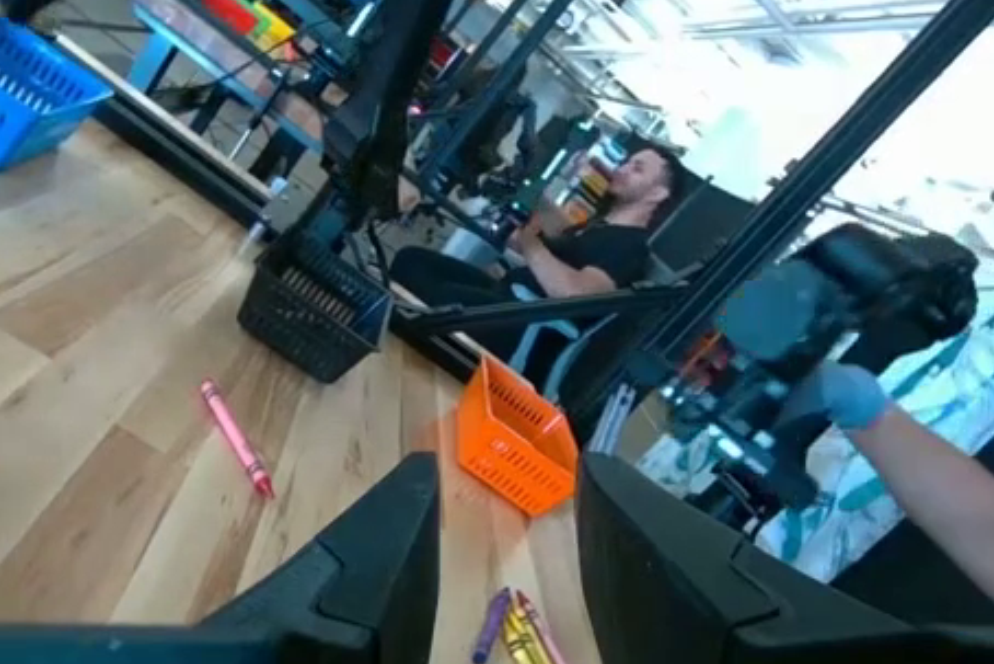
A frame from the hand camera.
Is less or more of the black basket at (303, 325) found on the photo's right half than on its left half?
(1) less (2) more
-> 1
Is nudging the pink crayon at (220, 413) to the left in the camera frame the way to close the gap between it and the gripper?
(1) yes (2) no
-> 2
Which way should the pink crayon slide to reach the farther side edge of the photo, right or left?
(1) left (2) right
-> 2
